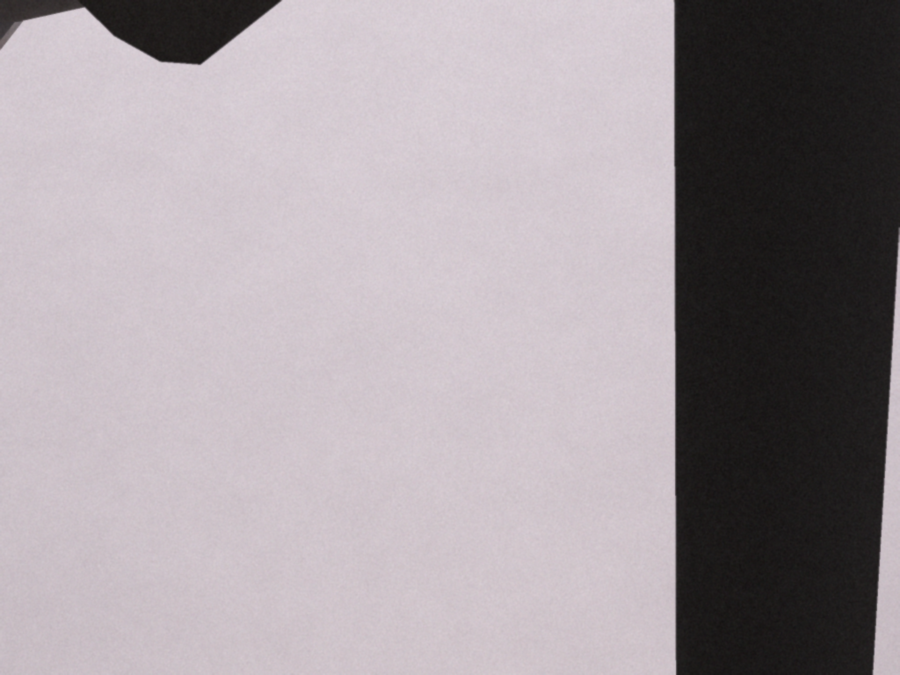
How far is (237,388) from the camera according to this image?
241.2 centimetres

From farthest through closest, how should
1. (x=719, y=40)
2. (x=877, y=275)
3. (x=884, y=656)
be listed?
(x=884, y=656), (x=877, y=275), (x=719, y=40)

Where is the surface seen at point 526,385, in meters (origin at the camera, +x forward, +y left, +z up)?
(2.403, -0.052, -0.032)

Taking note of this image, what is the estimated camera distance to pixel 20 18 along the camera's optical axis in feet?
3.548

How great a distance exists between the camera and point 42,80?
2637 millimetres

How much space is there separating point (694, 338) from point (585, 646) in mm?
1303

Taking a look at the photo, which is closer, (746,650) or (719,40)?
(719,40)

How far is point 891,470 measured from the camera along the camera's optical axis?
233.7 centimetres

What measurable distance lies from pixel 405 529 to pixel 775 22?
58.10 inches

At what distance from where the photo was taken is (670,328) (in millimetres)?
2435

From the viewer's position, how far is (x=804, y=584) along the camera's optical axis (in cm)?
100.9

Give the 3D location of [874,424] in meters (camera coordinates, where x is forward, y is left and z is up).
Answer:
(0.979, -0.116, -0.024)

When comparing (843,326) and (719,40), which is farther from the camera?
(843,326)

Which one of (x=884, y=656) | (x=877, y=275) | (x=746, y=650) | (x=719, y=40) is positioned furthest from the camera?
(x=884, y=656)

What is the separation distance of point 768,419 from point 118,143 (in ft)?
5.466

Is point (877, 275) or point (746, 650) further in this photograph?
point (746, 650)

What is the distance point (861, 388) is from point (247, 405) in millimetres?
1461

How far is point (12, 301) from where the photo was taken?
2.479 meters

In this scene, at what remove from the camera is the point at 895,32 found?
0.878 metres

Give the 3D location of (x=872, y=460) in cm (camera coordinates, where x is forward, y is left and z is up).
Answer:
(98.9, -11.7, -3.4)

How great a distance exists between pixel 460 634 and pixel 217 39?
134.2 cm

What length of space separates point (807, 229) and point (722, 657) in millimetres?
177

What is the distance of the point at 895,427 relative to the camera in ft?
7.754
